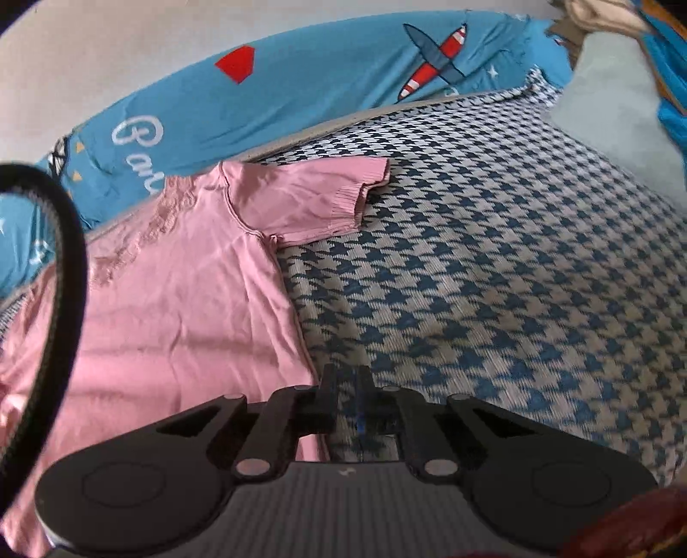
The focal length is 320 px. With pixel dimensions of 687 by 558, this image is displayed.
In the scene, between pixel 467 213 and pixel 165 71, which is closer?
pixel 467 213

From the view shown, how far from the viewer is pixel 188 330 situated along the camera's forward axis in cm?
24.2

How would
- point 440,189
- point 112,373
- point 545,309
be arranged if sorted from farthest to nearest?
1. point 440,189
2. point 112,373
3. point 545,309

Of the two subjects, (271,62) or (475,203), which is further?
(271,62)

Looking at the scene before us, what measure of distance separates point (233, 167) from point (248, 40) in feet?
0.86

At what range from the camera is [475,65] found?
0.41 meters

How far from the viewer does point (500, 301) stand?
0.21 metres

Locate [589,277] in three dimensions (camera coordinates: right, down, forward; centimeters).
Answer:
(18.8, -1.5, 20.0)

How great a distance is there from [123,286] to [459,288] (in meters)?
0.33

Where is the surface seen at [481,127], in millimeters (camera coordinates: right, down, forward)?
(178, -227, 362)

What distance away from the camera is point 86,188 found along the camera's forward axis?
37.1 centimetres

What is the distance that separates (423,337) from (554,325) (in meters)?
0.09

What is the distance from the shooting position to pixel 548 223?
0.24m

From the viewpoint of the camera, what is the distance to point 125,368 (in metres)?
0.23

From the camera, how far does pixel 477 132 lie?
0.35 metres

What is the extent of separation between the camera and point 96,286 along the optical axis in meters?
0.31

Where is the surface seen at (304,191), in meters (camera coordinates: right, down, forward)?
(-0.043, -0.108, 0.315)

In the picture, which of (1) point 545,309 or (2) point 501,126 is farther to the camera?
(2) point 501,126

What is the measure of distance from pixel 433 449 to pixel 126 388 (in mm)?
260

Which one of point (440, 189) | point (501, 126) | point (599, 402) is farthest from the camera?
point (501, 126)

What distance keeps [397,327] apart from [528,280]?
0.10 m

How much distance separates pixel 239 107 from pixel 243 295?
312 millimetres

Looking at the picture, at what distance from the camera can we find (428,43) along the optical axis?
1.259 feet
